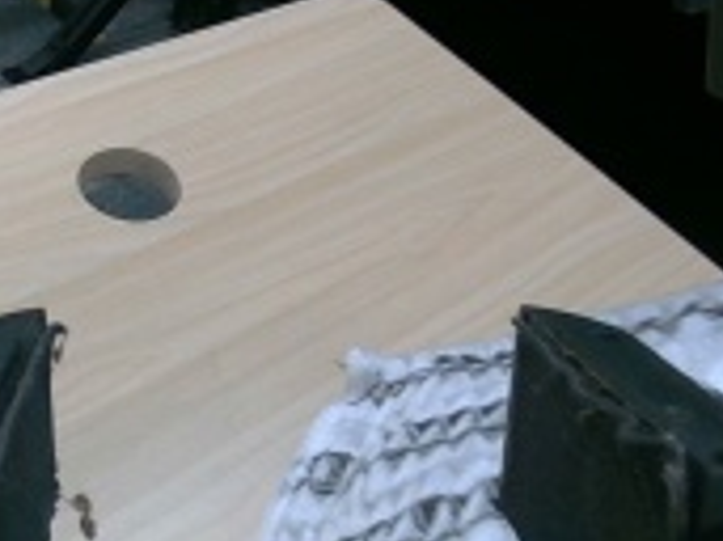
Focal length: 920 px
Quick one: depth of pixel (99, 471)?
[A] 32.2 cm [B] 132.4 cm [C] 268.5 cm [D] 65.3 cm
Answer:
A
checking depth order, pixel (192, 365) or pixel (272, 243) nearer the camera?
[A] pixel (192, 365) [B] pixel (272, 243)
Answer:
A
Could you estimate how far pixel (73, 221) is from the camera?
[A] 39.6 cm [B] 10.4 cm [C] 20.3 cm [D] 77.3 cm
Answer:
A
